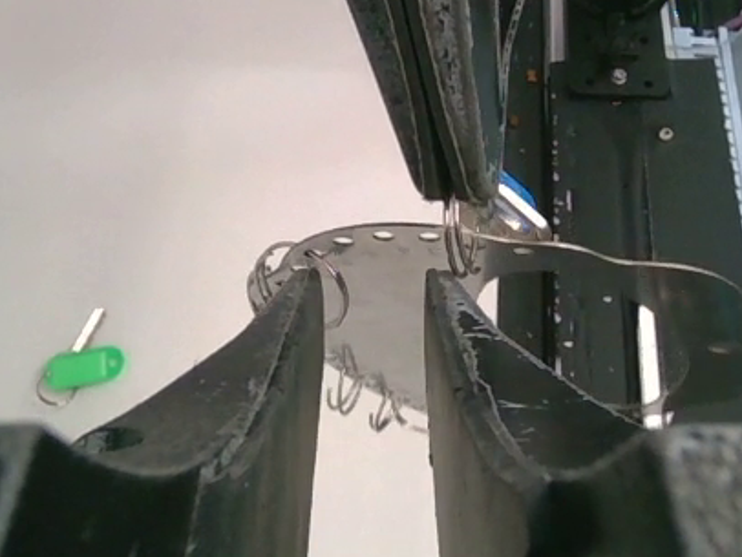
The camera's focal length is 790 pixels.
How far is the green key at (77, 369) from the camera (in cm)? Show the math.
True span: about 4.8 cm
Opposite edges: (45, 375), (124, 361)
Span in the image = sqrt((124 - 45)^2 + (375 - 361)^2) = 80 px
Depth = focal length * true span / span in the image = 790 * 4.8 / 80 = 47.4 cm
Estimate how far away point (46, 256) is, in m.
0.52
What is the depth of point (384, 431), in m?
0.45
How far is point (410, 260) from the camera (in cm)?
16.8
